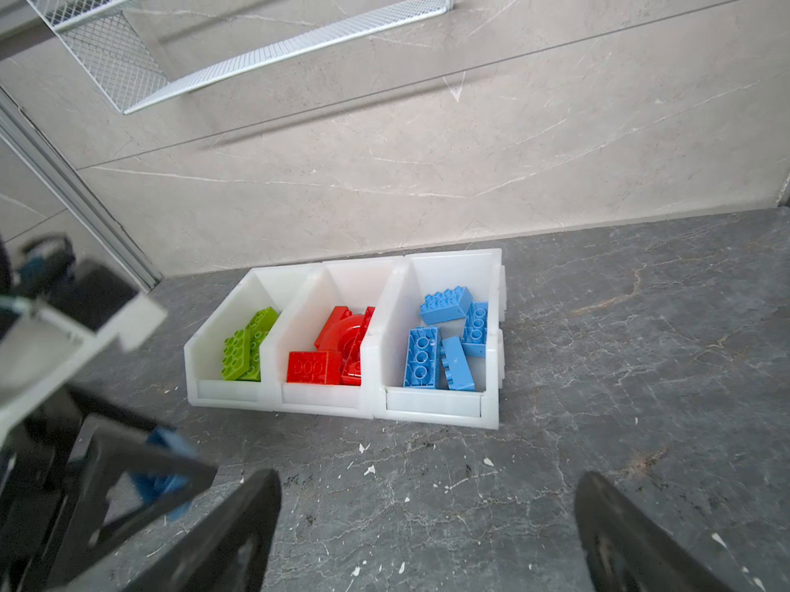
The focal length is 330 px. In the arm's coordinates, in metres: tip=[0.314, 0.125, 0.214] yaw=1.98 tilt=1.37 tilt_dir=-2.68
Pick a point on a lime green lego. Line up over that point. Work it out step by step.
Lime green lego: at (236, 354)
Where the gripper would land: below the image
Gap right in the image ≈ -0.267 m
Gap up in the image ≈ 0.229 m
Image right, in the arm's axes = (cos(yaw), sin(yaw)) = (cos(1.98), sin(1.98)) = (-0.398, 0.917)
Image up, in the arm's axes = (-sin(yaw), cos(yaw)) = (-0.917, -0.398)
Move = gap right × image right + gap up × image up = -0.267 × (-0.398, 0.917) + 0.229 × (-0.917, -0.398) = (-0.104, -0.336) m
Goal = tip + move = (0.314, 0.125) + (-0.104, -0.336) = (0.210, -0.211) m
Distance to move = √((-0.104)² + (-0.336)²) = 0.352 m
Lined up to begin with (within 0.02 m)? 0.352 ≥ 0.02, so no
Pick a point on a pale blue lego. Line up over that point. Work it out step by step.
Pale blue lego: at (447, 305)
Where the gripper would land: below the image
Gap right in the image ≈ -0.010 m
Gap up in the image ≈ 0.257 m
Image right, in the arm's axes = (cos(yaw), sin(yaw)) = (cos(1.98), sin(1.98)) = (-0.398, 0.917)
Image up, in the arm's axes = (-sin(yaw), cos(yaw)) = (-0.917, -0.398)
Move = gap right × image right + gap up × image up = -0.010 × (-0.398, 0.917) + 0.257 × (-0.917, -0.398) = (-0.232, -0.111) m
Goal = tip + move = (0.314, 0.125) + (-0.232, -0.111) = (0.082, 0.014) m
Distance to move = √((-0.232)² + (-0.111)²) = 0.257 m
Lined up to begin with (within 0.02 m)? 0.257 ≥ 0.02, so no
